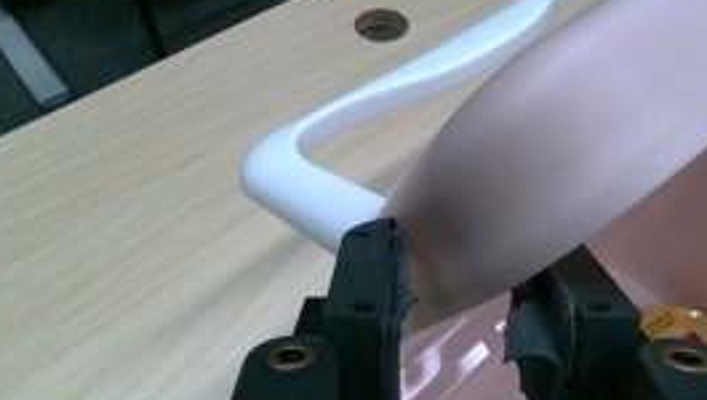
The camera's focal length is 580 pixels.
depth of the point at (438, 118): 46.3 centimeters
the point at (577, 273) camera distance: 8.3 centimeters
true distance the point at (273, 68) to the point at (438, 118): 14.9 centimeters
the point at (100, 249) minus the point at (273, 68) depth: -10.7 centimeters
